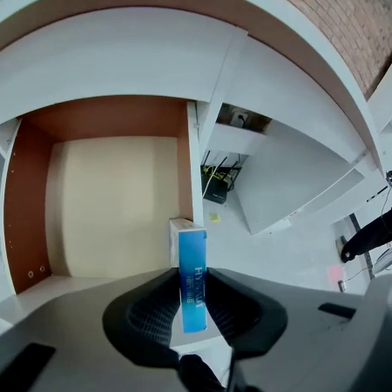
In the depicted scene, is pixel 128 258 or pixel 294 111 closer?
pixel 294 111

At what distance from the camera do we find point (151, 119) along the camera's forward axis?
21.4 centimetres

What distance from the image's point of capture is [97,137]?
23.3 cm

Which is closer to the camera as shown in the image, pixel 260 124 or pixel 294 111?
pixel 294 111

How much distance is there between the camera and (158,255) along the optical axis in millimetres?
225

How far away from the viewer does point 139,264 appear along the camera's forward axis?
8.42 inches

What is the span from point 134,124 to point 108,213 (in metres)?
0.173

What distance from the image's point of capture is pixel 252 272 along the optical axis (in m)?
0.710

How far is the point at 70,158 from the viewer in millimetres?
209

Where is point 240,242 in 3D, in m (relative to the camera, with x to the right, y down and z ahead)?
(0.286, 0.298, 0.800)

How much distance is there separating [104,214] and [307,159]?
2.388 feet

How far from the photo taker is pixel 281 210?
2.029 feet

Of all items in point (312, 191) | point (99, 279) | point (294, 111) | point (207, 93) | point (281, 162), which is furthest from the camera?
point (281, 162)

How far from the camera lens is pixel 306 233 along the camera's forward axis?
99.0 cm

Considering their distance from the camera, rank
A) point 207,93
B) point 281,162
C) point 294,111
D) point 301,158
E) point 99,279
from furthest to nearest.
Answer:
point 281,162, point 301,158, point 99,279, point 294,111, point 207,93

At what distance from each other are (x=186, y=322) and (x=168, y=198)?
20.1 cm

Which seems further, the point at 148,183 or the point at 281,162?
the point at 281,162

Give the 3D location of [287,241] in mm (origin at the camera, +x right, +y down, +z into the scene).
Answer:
(720, 349, 891)

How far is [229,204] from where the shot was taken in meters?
0.944

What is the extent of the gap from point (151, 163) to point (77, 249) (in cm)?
22.8

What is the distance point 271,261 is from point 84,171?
1.051m

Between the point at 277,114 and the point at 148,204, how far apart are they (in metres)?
0.255

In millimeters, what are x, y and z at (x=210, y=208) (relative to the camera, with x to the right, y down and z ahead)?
(97, 85, 883)
